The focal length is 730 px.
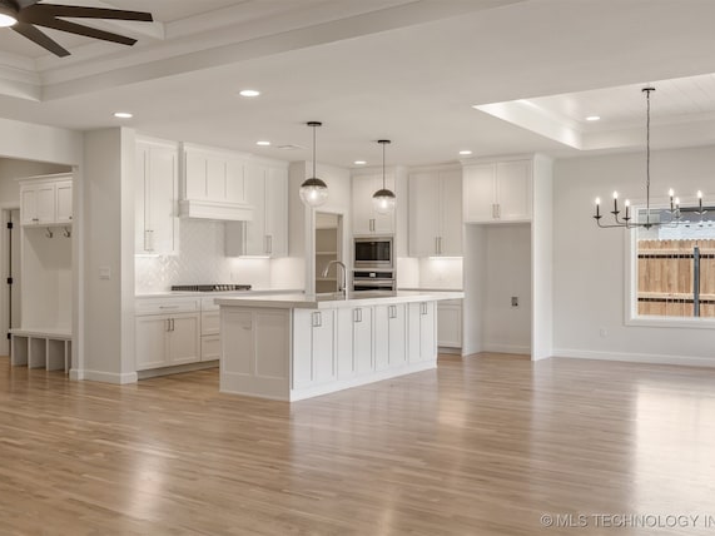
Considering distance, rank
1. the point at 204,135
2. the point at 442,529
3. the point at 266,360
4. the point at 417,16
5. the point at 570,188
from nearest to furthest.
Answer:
1. the point at 442,529
2. the point at 417,16
3. the point at 266,360
4. the point at 204,135
5. the point at 570,188

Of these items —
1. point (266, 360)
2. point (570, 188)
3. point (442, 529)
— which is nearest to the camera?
point (442, 529)

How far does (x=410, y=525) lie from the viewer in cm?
336

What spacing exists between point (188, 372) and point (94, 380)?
3.45 feet

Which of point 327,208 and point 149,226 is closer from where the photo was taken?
point 149,226

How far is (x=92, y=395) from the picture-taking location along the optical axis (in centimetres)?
683

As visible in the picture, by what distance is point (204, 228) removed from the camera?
9346 mm

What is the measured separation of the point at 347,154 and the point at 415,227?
1.64 metres

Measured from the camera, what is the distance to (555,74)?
542 cm

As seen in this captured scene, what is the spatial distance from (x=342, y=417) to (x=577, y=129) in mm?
4978

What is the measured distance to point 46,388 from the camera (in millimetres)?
7180

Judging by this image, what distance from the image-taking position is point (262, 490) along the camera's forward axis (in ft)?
12.8

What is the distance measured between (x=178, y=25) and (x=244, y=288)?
180 inches

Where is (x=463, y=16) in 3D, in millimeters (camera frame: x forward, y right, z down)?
(4135, 606, -1430)

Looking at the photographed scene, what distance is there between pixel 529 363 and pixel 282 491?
220 inches

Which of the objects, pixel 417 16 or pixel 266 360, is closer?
pixel 417 16

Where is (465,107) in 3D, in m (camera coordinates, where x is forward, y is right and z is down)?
(6.53, 0.97, -1.45)

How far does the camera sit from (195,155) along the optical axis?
8.60 meters

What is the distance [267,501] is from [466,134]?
17.1 feet

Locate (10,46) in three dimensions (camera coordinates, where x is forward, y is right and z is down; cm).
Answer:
(599, -283, -181)

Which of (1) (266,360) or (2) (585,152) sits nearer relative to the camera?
(1) (266,360)

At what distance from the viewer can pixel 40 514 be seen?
3.56 meters

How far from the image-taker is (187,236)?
9098mm
